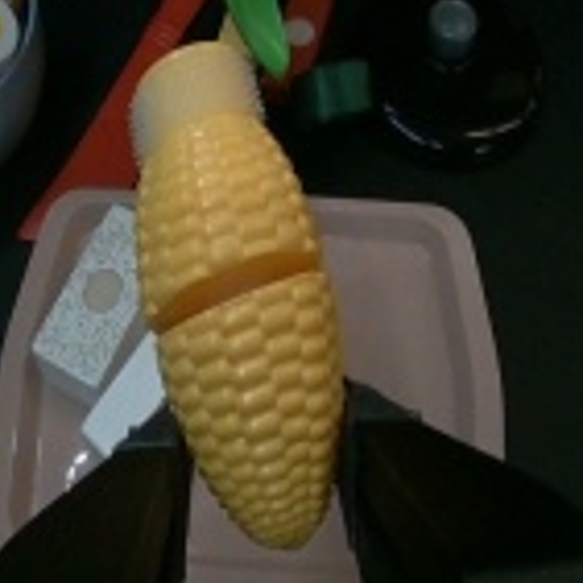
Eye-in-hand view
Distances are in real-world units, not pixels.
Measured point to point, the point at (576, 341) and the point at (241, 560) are 160 mm apart.
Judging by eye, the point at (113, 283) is 270 mm from the camera.
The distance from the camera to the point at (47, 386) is 270 mm.
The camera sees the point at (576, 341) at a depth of 288 mm.
